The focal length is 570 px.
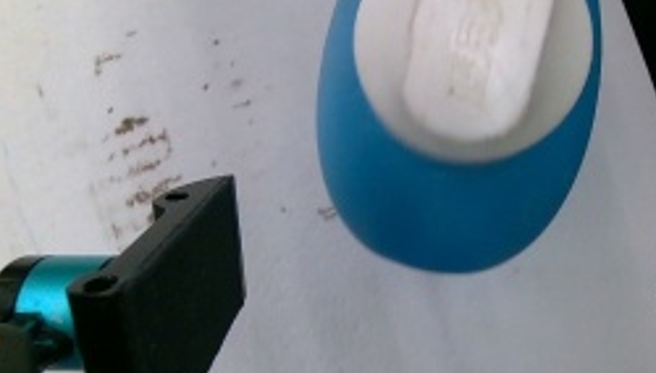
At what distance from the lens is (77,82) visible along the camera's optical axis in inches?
11.54

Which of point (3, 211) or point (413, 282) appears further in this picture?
point (3, 211)

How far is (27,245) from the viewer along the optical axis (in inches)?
11.52

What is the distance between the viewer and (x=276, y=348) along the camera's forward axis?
0.891 ft

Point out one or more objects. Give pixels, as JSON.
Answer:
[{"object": "bottle", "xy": [463, 93]}]

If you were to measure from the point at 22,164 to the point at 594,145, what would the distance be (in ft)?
0.898

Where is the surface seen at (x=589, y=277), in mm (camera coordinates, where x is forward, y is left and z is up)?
(252, -122, -42)

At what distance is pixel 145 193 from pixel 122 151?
0.023 m

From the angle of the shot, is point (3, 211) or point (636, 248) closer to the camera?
point (636, 248)

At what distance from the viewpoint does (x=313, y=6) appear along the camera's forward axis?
278mm

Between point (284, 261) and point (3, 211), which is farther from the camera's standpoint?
point (3, 211)

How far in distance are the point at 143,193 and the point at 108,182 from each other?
17 millimetres

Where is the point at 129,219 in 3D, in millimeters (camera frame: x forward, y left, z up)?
(286, 93, -16)

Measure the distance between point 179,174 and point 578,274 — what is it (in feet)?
0.638

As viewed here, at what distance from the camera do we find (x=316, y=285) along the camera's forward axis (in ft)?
0.887

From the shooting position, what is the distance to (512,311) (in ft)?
0.840

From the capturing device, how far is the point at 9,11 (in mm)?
300

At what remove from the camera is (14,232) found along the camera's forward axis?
29.4cm
